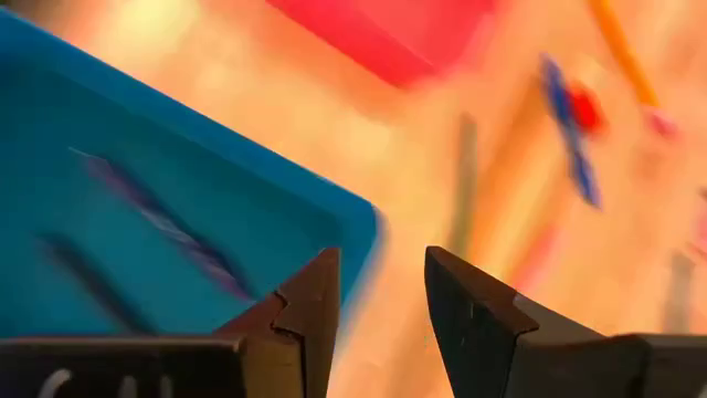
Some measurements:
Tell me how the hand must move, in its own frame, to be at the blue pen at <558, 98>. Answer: right by 17.1 cm; up by 3.4 cm; forward by 23.6 cm
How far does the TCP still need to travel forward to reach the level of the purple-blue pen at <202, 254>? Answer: 11.9 cm
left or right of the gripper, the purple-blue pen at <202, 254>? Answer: left
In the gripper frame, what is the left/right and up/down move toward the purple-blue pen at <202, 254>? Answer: left by 11.5 cm; down by 6.1 cm
